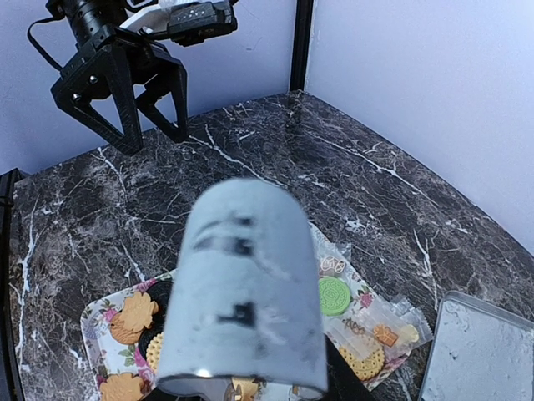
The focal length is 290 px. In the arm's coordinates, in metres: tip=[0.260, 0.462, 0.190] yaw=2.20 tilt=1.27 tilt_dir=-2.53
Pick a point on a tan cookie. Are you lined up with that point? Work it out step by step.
Tan cookie: pixel (121, 388)
Going straight down, the gripper lands at: (260, 346)
Offset right in the picture ≈ -0.114 m
Offset up in the picture ≈ -0.002 m
Picture right, in the arm's axes = (cos(yaw), sin(yaw)) = (cos(2.20), sin(2.20)) = (-0.589, 0.808)
Picture up, in the arm's axes = (-sin(yaw), cos(yaw)) = (-0.808, -0.589)
Move = offset right * picture right + offset up * picture up = -0.114 * (-0.589, 0.808) + (-0.002) * (-0.808, -0.589) = (0.069, -0.091) m
Target = tip + move = (0.260, 0.462) + (0.069, -0.091) = (0.329, 0.371) m
Length of the move = sqrt(0.069^2 + (-0.091)^2) = 0.114 m
Lined up (within 0.02 m)? 0.114 >= 0.02, so no
